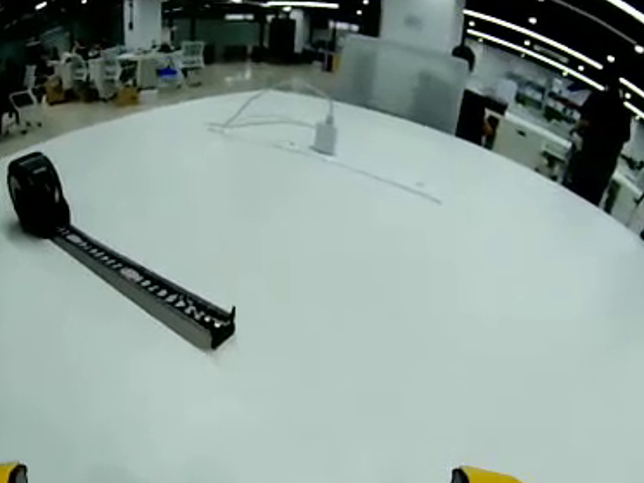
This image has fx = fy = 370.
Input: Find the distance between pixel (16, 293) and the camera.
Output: 22.1 cm
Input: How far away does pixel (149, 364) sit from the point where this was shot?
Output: 20.0 cm
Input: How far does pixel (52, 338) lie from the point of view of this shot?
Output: 19.7 cm
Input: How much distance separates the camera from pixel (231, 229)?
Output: 34.2 cm
